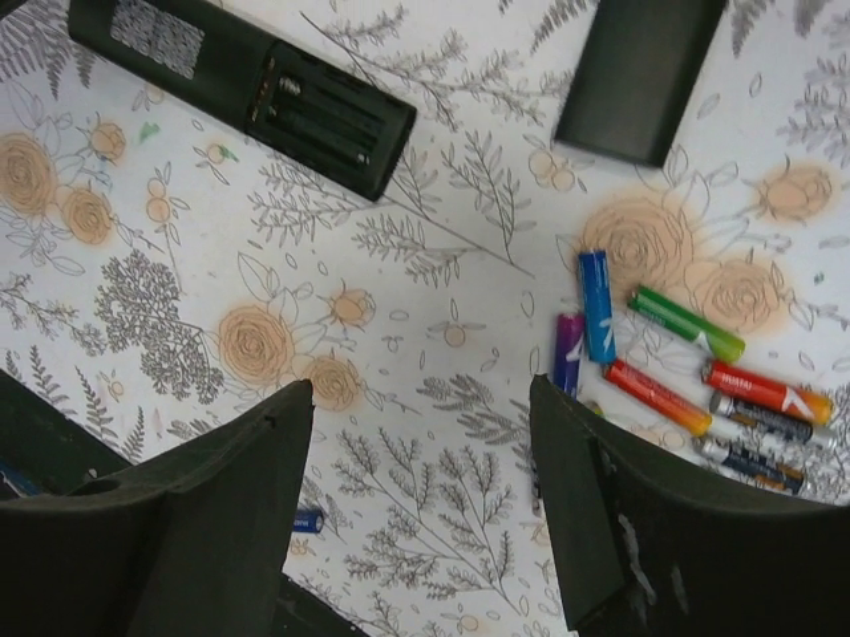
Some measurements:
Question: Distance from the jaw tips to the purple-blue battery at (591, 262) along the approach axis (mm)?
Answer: 60

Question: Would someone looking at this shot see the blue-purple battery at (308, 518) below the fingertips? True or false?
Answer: True

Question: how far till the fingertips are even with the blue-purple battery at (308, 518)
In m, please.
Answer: 0.011

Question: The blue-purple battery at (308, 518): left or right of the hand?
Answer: left

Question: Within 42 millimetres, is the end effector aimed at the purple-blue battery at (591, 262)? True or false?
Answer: False

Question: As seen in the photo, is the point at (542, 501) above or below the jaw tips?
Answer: Below

